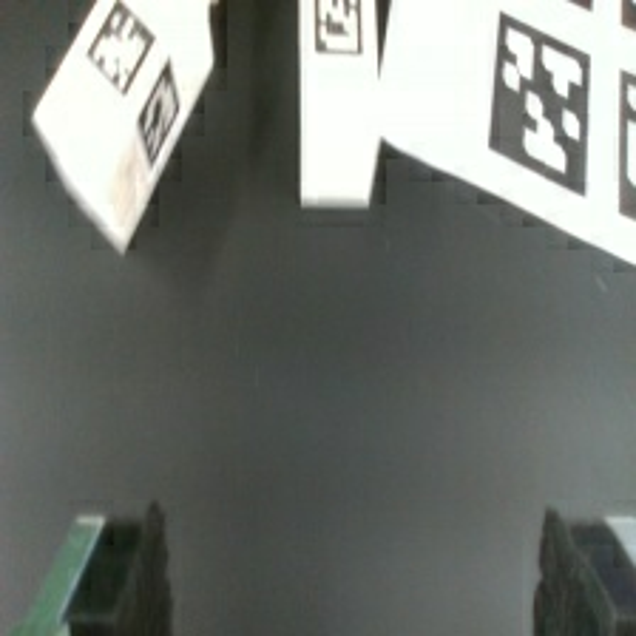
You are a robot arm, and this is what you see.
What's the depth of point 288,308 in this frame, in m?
0.188 m
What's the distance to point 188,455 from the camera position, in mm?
174 mm
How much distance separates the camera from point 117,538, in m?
0.076 m
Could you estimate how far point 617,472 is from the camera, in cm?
18.3 cm
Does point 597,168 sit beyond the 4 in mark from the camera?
yes
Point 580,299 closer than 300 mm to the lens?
yes
